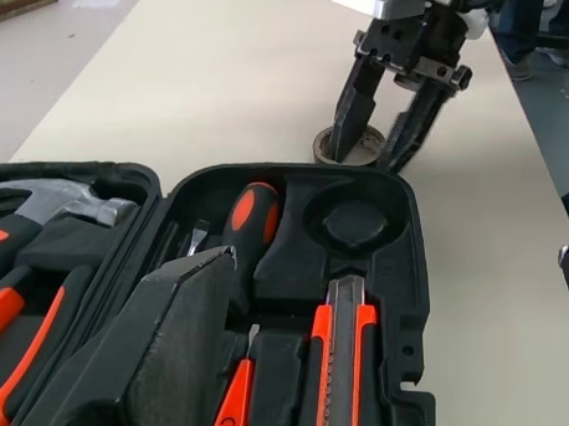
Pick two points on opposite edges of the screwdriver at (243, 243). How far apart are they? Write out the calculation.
Physical span ≈ 2.3 cm
Endpoints: (222, 236), (264, 251)
Span in pixels = sqrt((264 - 222)^2 + (251 - 236)^2) = 45 px
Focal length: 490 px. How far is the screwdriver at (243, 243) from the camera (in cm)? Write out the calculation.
Distance from the camera = focal length * physical span / span in pixels = 490 * 2.3 / 45 = 25.0 cm
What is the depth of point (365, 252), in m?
0.25
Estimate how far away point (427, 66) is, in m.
0.27
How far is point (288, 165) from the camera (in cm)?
28.6
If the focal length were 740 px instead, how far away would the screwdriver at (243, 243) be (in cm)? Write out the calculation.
Distance from the camera = focal length * physical span / span in pixels = 740 * 2.3 / 45 = 37.8 cm
